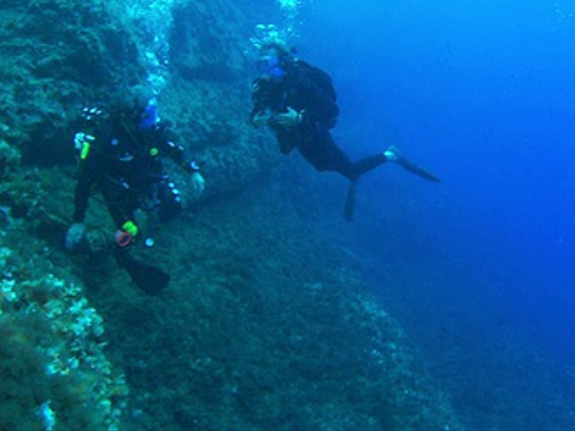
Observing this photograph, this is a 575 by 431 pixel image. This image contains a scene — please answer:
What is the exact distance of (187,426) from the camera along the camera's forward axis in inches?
261

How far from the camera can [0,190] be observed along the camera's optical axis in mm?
5662

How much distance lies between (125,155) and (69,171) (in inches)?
51.3

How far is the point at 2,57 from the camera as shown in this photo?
708cm

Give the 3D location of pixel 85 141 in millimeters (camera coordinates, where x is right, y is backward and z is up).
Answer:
(-2229, -5658, 810)

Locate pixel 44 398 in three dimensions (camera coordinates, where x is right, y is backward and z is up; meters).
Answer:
(-1.64, -3.41, -1.23)

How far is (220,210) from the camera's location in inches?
418

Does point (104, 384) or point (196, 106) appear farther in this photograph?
point (196, 106)

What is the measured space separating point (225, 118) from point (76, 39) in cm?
462

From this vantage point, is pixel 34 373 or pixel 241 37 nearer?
pixel 34 373

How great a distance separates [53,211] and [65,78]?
92.0 inches

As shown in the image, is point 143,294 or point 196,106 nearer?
point 143,294

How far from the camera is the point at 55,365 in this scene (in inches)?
155

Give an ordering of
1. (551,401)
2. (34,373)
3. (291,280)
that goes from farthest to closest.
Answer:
(551,401)
(291,280)
(34,373)

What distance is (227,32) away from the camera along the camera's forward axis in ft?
50.5

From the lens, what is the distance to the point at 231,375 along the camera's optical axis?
7.46 m

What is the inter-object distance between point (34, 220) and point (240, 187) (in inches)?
232

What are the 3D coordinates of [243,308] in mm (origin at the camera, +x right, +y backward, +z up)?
(-727, -8474, -1486)

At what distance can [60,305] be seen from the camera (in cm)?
483

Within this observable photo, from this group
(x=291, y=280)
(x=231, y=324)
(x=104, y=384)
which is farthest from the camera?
(x=291, y=280)

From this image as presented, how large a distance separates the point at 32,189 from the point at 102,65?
2.57 metres

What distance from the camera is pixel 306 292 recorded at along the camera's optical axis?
34.5 ft

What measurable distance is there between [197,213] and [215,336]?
284 cm
